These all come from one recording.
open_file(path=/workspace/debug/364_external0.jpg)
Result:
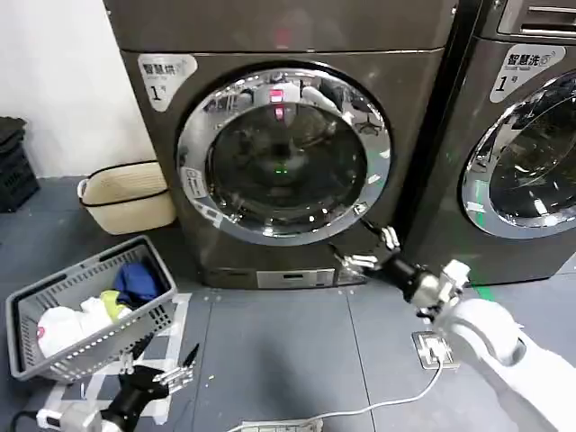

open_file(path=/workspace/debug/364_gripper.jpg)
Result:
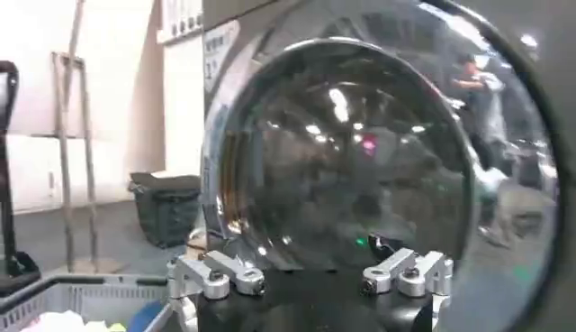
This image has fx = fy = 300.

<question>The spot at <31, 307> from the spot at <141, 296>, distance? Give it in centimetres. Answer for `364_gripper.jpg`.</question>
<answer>25.5</answer>
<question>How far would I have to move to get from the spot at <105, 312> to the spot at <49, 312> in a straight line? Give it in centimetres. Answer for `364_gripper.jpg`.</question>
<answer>14.0</answer>
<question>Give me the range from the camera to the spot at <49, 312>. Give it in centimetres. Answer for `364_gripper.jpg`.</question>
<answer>80.9</answer>
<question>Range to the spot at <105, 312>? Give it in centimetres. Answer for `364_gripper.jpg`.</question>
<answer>83.4</answer>
